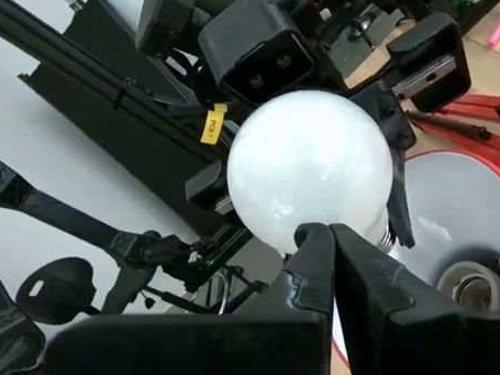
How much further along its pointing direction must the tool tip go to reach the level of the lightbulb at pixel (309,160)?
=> Roughly 2.2cm
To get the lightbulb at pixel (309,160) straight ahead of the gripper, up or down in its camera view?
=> Up
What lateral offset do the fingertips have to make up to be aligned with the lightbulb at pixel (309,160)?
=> 0.7cm left
